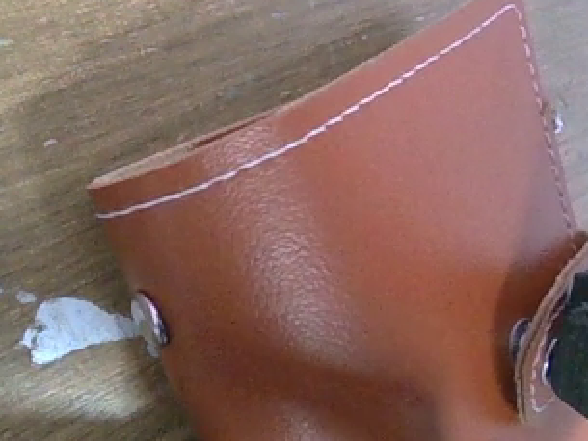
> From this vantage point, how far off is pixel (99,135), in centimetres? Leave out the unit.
9.0
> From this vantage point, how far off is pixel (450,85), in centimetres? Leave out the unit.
10.0
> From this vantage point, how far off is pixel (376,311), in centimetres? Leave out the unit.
9.0
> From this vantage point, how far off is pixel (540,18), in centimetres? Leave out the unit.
14.4
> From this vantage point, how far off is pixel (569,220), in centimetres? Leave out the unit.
12.2
